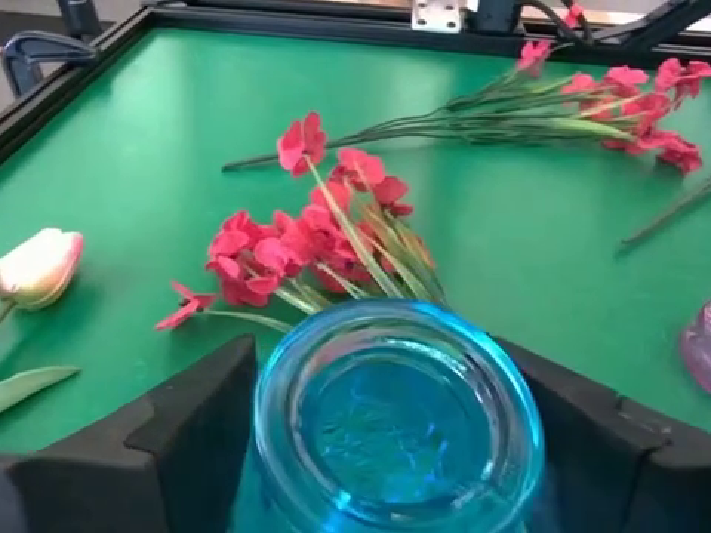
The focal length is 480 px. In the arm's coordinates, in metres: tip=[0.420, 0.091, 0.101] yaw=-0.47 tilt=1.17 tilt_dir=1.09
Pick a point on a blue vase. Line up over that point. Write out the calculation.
Blue vase: pixel (397, 441)
Going straight down, the gripper lands at: (346, 523)
Error right in the picture ~ 0.002 m
Error up in the picture ~ -0.027 m (measured parallel to the ground, though from here the point appears above the landing spot)
Picture right, in the arm's axes = (cos(yaw), sin(yaw)) = (cos(-0.47), sin(-0.47)) = (0.892, -0.453)
Picture up, in the arm's axes = (-sin(yaw), cos(yaw)) = (0.453, 0.892)
Move = error right * picture right + error up * picture up = 0.002 * (0.892, -0.453) + (-0.027) * (0.453, 0.892) = (-0.010, -0.025) m
Target = tip + move = (0.420, 0.091) + (-0.010, -0.025) = (0.410, 0.066) m
Length of the move = sqrt((-0.010)**2 + (-0.025)**2) = 0.027 m
Lined up to begin with (within 0.02 m)? 0.027 >= 0.02, so no
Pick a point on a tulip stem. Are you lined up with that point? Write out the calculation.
Tulip stem: pixel (5, 308)
Going straight down, the gripper lands at: (346, 523)
Error right in the picture ~ -0.162 m
Error up in the picture ~ 0.088 m
Picture right, in the arm's axes = (cos(yaw), sin(yaw)) = (cos(-0.47), sin(-0.47)) = (0.892, -0.453)
Picture up, in the arm's axes = (-sin(yaw), cos(yaw)) = (0.453, 0.892)
Move = error right * picture right + error up * picture up = -0.162 * (0.892, -0.453) + 0.088 * (0.453, 0.892) = (-0.105, 0.152) m
Target = tip + move = (0.420, 0.091) + (-0.105, 0.152) = (0.315, 0.243) m
Length of the move = sqrt((-0.105)**2 + 0.152**2) = 0.185 m
Lined up (within 0.02 m)? 0.185 >= 0.02, so no
